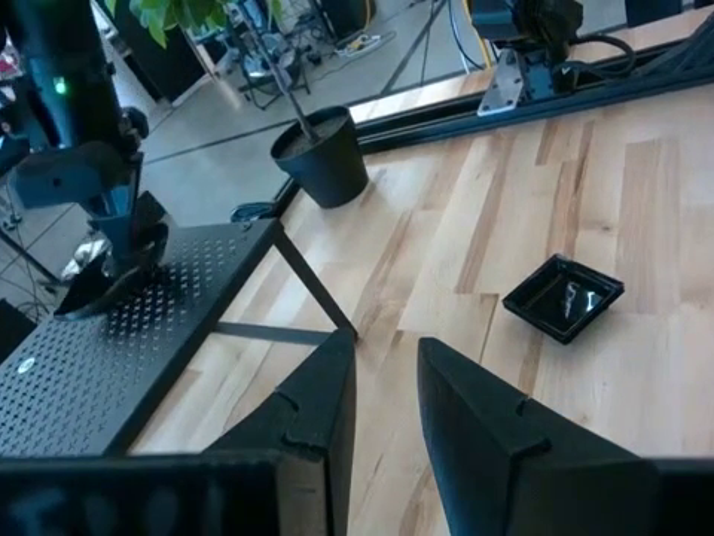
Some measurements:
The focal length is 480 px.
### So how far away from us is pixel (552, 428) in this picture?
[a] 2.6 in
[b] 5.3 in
[a]

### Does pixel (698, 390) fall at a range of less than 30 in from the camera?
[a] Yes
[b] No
[a]

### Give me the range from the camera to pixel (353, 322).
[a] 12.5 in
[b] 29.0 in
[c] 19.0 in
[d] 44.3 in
[c]

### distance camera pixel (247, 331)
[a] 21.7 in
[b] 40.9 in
[a]

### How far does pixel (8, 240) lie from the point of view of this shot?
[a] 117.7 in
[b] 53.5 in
[a]

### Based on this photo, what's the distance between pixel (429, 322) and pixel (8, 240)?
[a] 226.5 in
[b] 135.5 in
[b]

